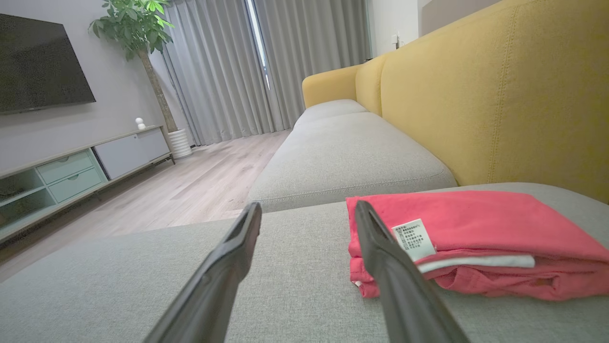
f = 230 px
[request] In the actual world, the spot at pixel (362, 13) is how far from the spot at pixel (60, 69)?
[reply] 3.34 metres.
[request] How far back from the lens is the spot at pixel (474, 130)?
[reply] 0.51 metres.
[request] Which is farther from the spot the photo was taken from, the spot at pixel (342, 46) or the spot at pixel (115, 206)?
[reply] The spot at pixel (342, 46).
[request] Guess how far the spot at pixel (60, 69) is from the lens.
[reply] 1.93 metres.
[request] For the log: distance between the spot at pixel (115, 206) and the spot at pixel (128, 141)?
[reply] 0.78 metres.
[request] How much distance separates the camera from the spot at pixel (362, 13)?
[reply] 3.00 metres.
